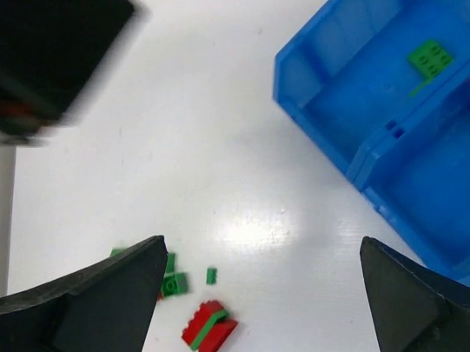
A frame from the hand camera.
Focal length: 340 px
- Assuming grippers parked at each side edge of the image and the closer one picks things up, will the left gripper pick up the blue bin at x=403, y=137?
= no
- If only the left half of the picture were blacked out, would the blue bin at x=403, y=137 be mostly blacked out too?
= no
